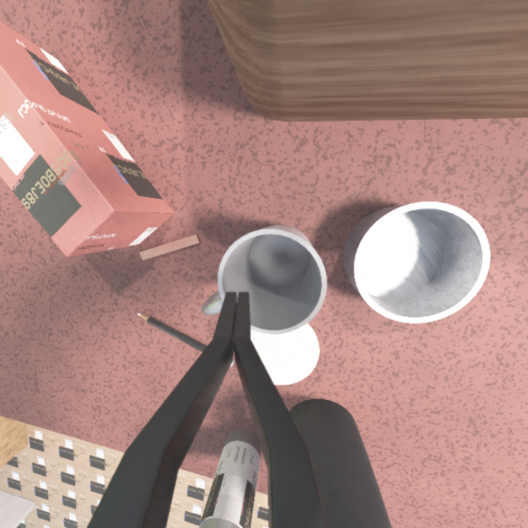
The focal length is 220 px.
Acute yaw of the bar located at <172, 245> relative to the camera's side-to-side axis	17 deg
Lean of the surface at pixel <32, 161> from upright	90 deg
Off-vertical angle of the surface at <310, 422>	3 deg
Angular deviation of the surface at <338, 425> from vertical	3 deg
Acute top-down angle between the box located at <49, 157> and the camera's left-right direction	54 deg
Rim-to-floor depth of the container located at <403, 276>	42 millimetres
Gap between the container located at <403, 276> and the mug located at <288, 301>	28 millimetres
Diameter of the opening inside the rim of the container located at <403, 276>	87 millimetres
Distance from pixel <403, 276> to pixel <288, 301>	118 millimetres
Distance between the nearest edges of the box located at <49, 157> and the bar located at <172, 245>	9 millimetres
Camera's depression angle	76 deg
